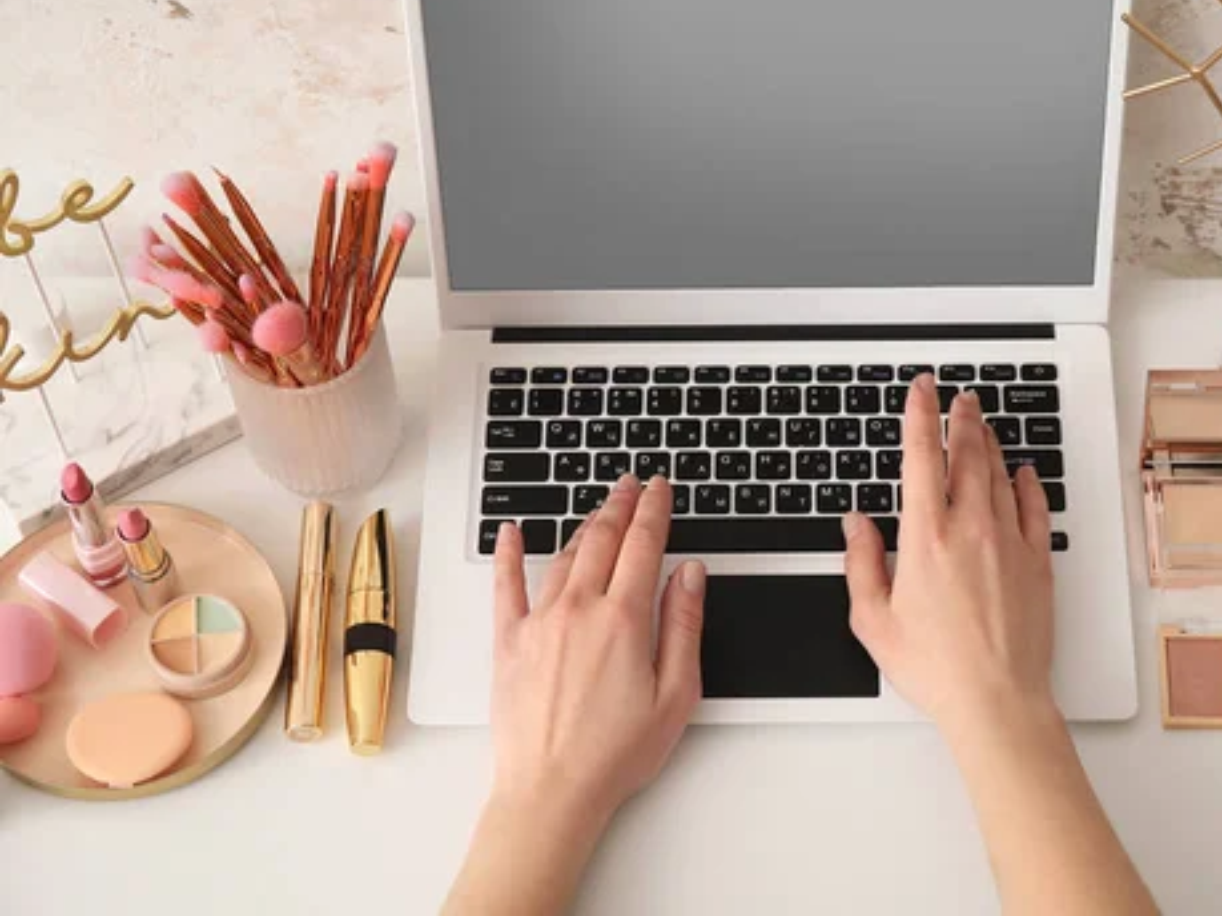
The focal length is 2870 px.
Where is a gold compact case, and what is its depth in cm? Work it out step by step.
Position in the image: (1210, 477)
Edge pixels: (1207, 371), (1212, 584)
Apparent span = √((1212 − 1207)² + (584 − 371)²) = 213 px
Physical span ≈ 9.9 cm
Distance = focal length × physical span ÷ apparent span = 2870 × 9.9 ÷ 213 = 133.4 cm
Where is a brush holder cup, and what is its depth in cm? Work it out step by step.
Position in the image: (323, 424)
Edge pixels: (246, 435), (398, 414)
Apparent span = √((398 − 246)² + (435 − 414)²) = 153 px
Physical span ≈ 7.0 cm
Distance = focal length × physical span ÷ apparent span = 2870 × 7.0 ÷ 153 = 131.3 cm
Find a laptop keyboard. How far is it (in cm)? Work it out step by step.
Position in the image: (738, 448)
Edge pixels: (483, 459), (1058, 432)
Apparent span = √((1058 − 483)² + (459 − 432)²) = 576 px
Physical span ≈ 26.9 cm
Distance = focal length × physical span ÷ apparent span = 2870 × 26.9 ÷ 576 = 134.0 cm
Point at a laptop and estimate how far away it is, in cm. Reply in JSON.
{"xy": [765, 272], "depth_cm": 136.5}
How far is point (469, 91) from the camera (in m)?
1.31
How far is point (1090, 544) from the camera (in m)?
1.32
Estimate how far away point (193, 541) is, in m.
1.34
